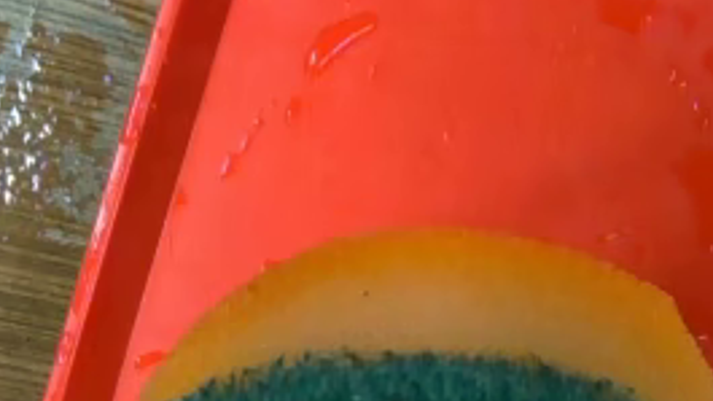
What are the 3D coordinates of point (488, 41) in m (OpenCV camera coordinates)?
(0.035, -0.042, 0.235)

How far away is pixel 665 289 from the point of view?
238 millimetres

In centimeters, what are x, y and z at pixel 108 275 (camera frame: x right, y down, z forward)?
(-5.7, 1.8, 20.8)

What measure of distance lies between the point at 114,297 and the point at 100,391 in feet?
0.077

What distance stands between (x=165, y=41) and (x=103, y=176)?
0.037m

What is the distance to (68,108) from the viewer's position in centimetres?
22.1

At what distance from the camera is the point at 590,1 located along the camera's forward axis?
0.240 metres

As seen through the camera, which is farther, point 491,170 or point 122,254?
point 491,170

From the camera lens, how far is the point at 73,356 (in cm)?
20.2

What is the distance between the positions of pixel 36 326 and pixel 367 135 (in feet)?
0.309

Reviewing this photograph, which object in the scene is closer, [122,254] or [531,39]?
[122,254]

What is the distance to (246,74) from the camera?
0.741 feet

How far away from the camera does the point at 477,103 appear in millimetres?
234

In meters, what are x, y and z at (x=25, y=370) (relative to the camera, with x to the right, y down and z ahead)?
(-0.080, 0.041, 0.215)

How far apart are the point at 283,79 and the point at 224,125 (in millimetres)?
19

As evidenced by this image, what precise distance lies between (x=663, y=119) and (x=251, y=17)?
114 mm

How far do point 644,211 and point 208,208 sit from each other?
11.7cm

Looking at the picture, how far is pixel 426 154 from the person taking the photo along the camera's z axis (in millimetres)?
231

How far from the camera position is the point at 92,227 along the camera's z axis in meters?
0.219

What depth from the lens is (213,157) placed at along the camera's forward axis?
223mm
